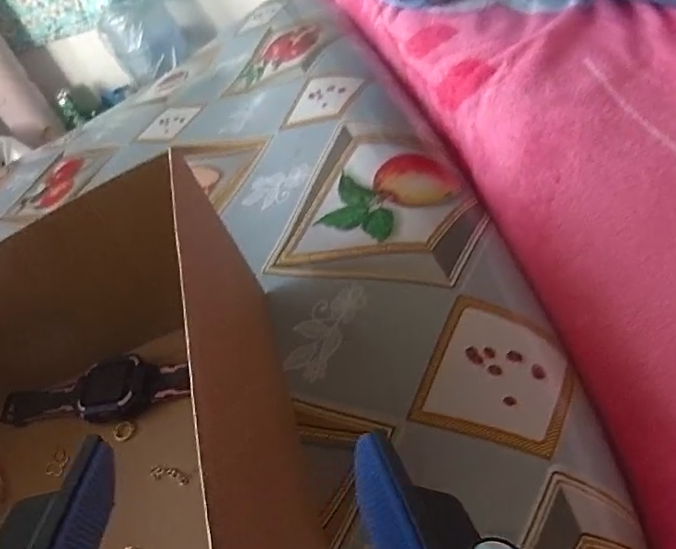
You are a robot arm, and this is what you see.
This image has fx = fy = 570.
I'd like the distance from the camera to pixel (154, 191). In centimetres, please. Looks like 27.3 cm.
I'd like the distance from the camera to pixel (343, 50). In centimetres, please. Looks like 49.6 cm.
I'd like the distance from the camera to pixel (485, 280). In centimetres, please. Looks like 27.0 cm.
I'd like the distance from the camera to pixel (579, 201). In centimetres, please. Looks like 26.8 cm.
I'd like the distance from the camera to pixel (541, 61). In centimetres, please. Looks like 34.3 cm.
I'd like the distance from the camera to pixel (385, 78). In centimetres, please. Looks like 45.1 cm.
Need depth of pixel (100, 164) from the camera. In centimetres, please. Approximately 58.4 cm.
